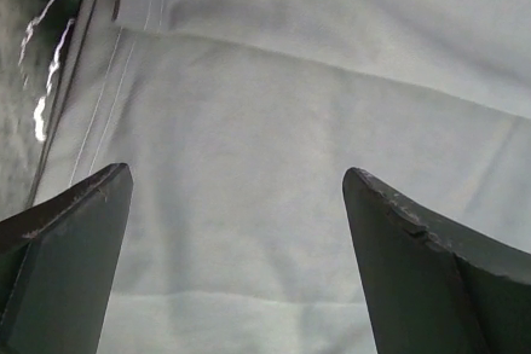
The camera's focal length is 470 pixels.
Relative to the end effector, the grey cloth located at [341, 3] falls on the right.
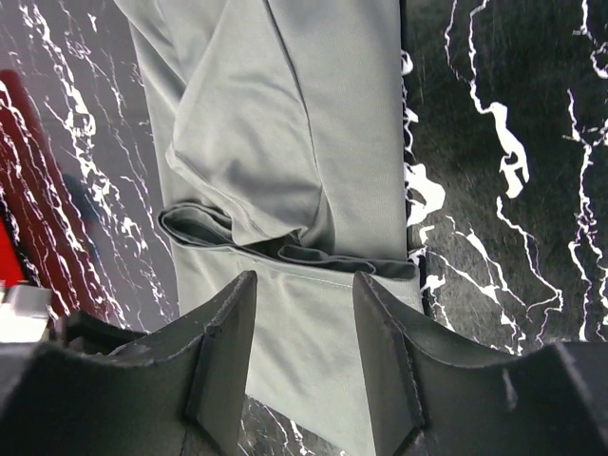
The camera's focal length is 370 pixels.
Relative to the end effector, the grey cloth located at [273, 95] falls on the left.
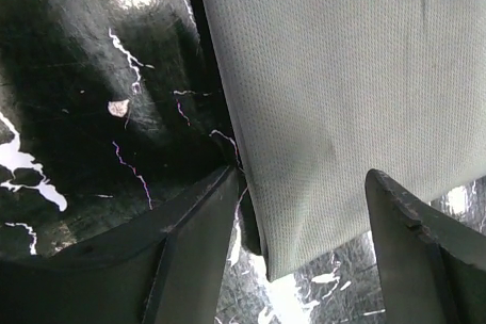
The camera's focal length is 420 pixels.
Relative to the end effector, the grey cloth located at [410, 20] falls on the right.
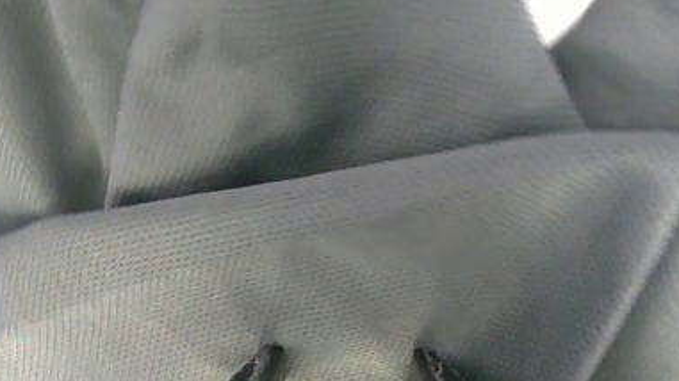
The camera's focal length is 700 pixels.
Relative to the end effector, the grey cloth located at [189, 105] falls on the left.
